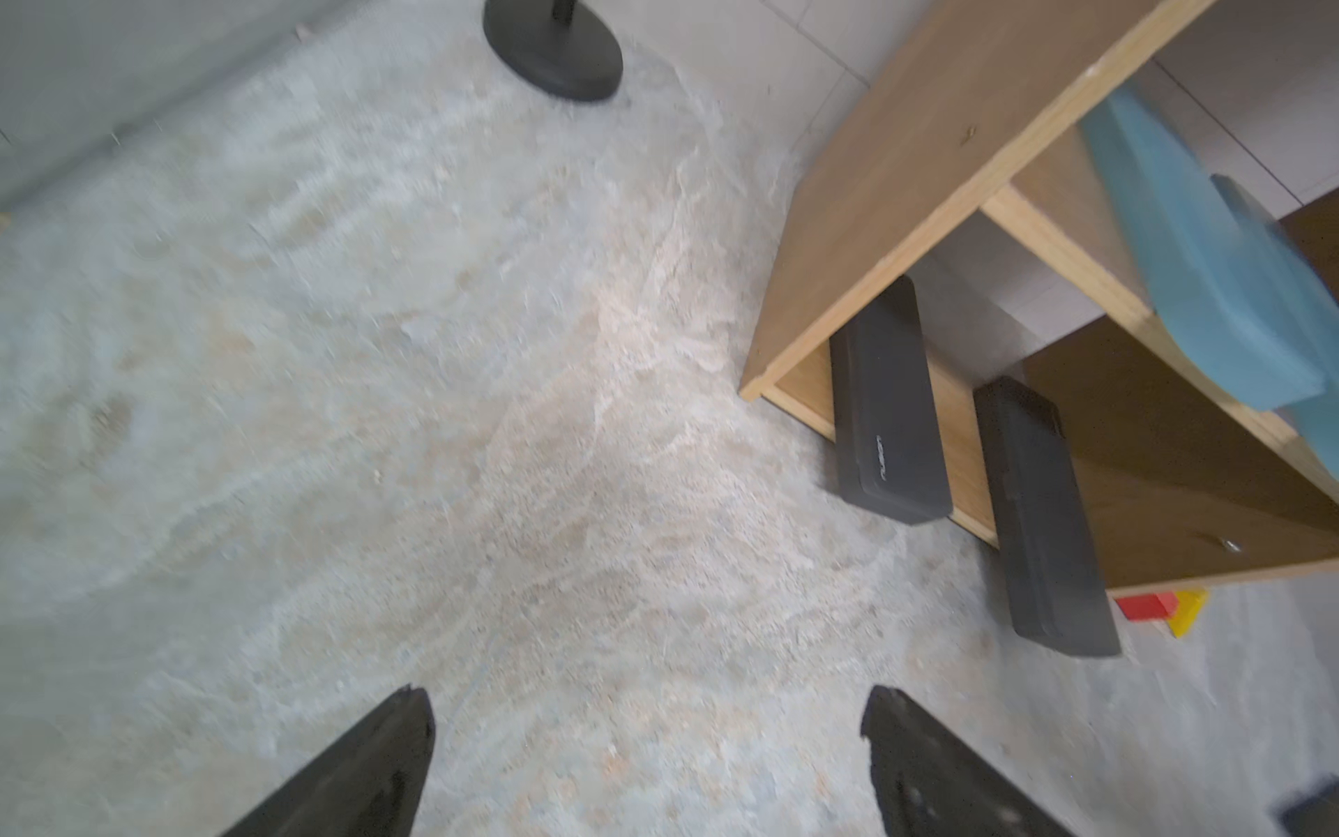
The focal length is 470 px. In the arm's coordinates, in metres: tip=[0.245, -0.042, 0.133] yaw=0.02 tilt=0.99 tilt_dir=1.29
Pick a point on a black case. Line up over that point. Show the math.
Black case: at (890, 448)
Spot straight below the gripper: (529, 692)
Offset right in the image ≈ 0.198 m
Offset up in the image ≈ 0.124 m
Image right, in the arm's axes = (cos(yaw), sin(yaw)) = (cos(0.02), sin(0.02)) = (1.000, 0.020)
Image up, in the arm's axes = (-sin(yaw), cos(yaw)) = (-0.020, 1.000)
Move = offset right × image right + offset up × image up = 0.198 × (1.000, 0.020) + 0.124 × (-0.020, 1.000) = (0.196, 0.128) m
New position = tip + move = (0.245, -0.042) + (0.196, 0.128) = (0.441, 0.086) m
Length of the move = √(0.196² + 0.128²) = 0.234 m
Lined up before moving (within 0.02 m)? 0.234 ≥ 0.02, so no
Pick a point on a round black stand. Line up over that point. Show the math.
Round black stand: at (551, 39)
Spot straight below the gripper: (529, 692)
Offset right in the image ≈ -0.034 m (measured parallel to the ground, though from here the point appears right of the landing spot)
Offset up in the image ≈ 0.413 m
Image right, in the arm's axes = (cos(yaw), sin(yaw)) = (cos(0.02), sin(0.02)) = (1.000, 0.020)
Image up, in the arm's axes = (-sin(yaw), cos(yaw)) = (-0.020, 1.000)
Move = offset right × image right + offset up × image up = -0.034 × (1.000, 0.020) + 0.413 × (-0.020, 1.000) = (-0.042, 0.412) m
New position = tip + move = (0.245, -0.042) + (-0.042, 0.412) = (0.203, 0.370) m
Length of the move = √((-0.042)² + 0.412²) = 0.414 m
Lined up before moving (within 0.02 m)? 0.414 ≥ 0.02, so no
